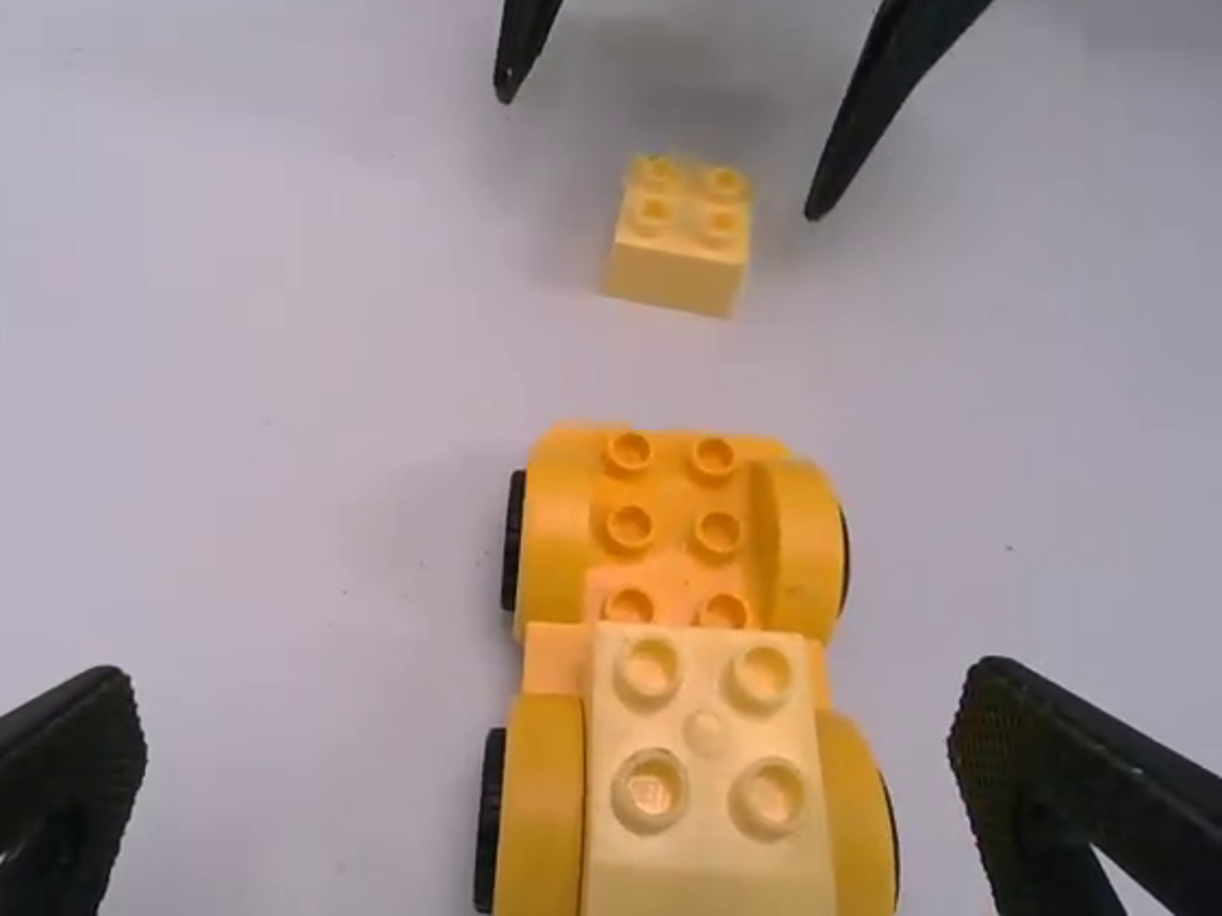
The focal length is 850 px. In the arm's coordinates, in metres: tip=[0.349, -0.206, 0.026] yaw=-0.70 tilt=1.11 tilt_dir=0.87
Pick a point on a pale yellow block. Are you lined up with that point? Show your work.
Pale yellow block: pixel (706, 862)
Where the gripper would land if it went straight down: (552, 783)
Error right in the image ≈ 0.020 m
Error up in the image ≈ -0.012 m
Image right, in the arm's axes = (cos(yaw), sin(yaw)) = (cos(-0.70), sin(-0.70)) = (0.765, -0.644)
Image up, in the arm's axes = (-sin(yaw), cos(yaw)) = (0.644, 0.765)
Move = error right × image right + error up × image up = 0.020 × (0.765, -0.644) + (-0.012) × (0.644, 0.765) = (0.008, -0.022) m
Goal = tip + move = (0.349, -0.206) + (0.008, -0.022) = (0.357, -0.228) m
Distance to move = √(0.008² + (-0.022)²) = 0.023 m
Lined up (within 0.02 m)? 0.023 ≥ 0.02, so no
